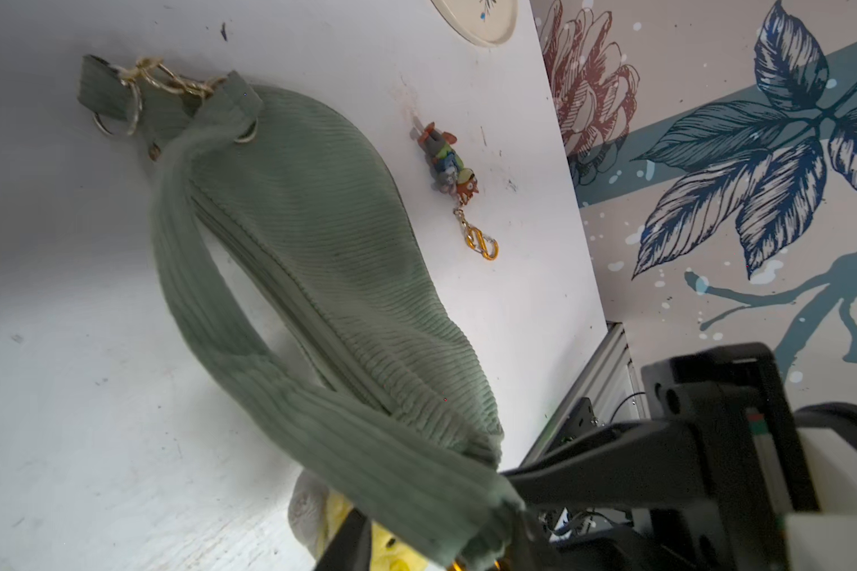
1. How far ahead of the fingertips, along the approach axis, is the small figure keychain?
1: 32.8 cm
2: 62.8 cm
1: 32.8 cm
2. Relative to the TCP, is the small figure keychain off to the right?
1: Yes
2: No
1: Yes
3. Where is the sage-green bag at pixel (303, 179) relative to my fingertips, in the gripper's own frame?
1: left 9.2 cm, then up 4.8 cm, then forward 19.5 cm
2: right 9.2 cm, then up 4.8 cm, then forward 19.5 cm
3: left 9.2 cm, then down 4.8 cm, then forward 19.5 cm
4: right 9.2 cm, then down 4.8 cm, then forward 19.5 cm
1: left 9.2 cm, then up 4.8 cm, then forward 19.5 cm
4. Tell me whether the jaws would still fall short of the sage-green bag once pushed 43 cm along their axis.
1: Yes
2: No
2: No
